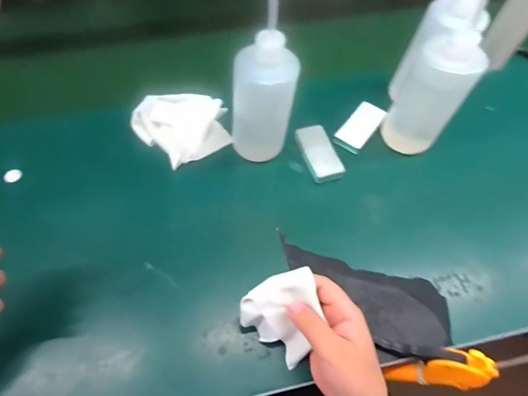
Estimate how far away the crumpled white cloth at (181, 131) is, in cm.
53.8
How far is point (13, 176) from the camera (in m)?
0.498
